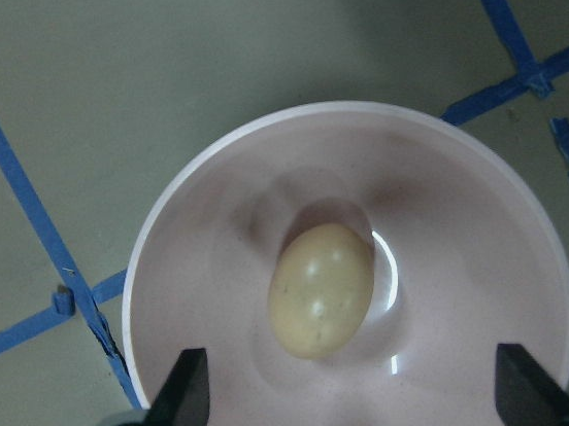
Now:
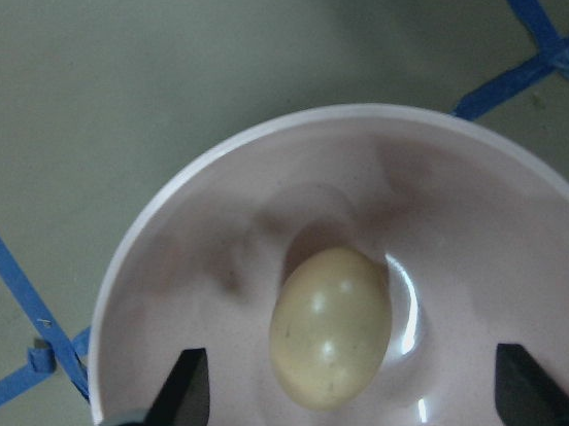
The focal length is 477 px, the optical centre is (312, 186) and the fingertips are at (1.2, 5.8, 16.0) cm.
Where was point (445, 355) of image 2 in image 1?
[416, 324]
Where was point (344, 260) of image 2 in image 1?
[337, 234]
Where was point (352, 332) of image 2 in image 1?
[340, 292]
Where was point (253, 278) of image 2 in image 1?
[258, 243]
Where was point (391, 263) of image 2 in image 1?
[377, 241]
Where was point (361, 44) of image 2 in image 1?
[368, 51]
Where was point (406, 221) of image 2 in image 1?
[393, 207]
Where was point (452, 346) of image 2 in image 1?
[422, 317]
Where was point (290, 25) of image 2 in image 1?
[308, 30]
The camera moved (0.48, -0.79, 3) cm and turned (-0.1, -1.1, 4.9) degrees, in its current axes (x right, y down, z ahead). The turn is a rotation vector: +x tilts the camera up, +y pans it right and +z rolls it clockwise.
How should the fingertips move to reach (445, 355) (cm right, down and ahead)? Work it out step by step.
In image 1: (416, 324)
Lens distortion: small
Without the rotation = (416, 324) rotated by (0.1, 1.1, -4.9) degrees = (437, 314)
Disparity in y = 314 − 355 = -41 px
Pixels from centre = 314 − 186 = 128 px
Depth = (focal length × move down − pixels from centre × move ahead) ÷ disparity = (477 × (-0.79) − 128 × 3) ÷ (-41) = (-376.83 − 384) ÷ (-41) = -760.83 ÷ (-41) = 18.6 cm
Right of the camera = (x − centre x) × depth ÷ focal length = (445 − 312) × 18.6 ÷ 477 = 5.2 cm
Down from the camera = (y − centre y) × depth ÷ focal length = (355 − 186) × 18.6 ÷ 477 = 6.6 cm
From the fingertips = (right, down, depth) − fingertips = (5.2, 6.6, 18.6) − (1.2, 5.8, 16.0) = (4.0, 0.8, 2.6) cm
Between the fingers? no
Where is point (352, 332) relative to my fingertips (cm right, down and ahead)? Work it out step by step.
In image 1: (340, 292)
Lens distortion: small
Without the rotation = (340, 292) rotated by (0.1, 1.1, -4.9) degrees = (358, 288)
Disparity in y = 288 − 332 = -44 px
Pixels from centre = 288 − 186 = 102 px
Depth = (focal length × move down − pixels from centre × move ahead) ÷ disparity = (477 × (-0.79) − 102 × 3) ÷ (-44) = (-376.83 − 306) ÷ (-44) = -682.83 ÷ (-44) = 15.5 cm
Right of the camera = (x − centre x) × depth ÷ focal length = (352 − 312) × 15.5 ÷ 477 = 1.3 cm
Down from the camera = (y − centre y) × depth ÷ focal length = (332 − 186) × 15.5 ÷ 477 = 4.7 cm
From the fingertips = (right, down, depth) − fingertips = (1.3, 4.7, 15.5) − (1.2, 5.8, 16.0) = (0.1, -1.1, -0.5) cm
Between the fingers? maybe
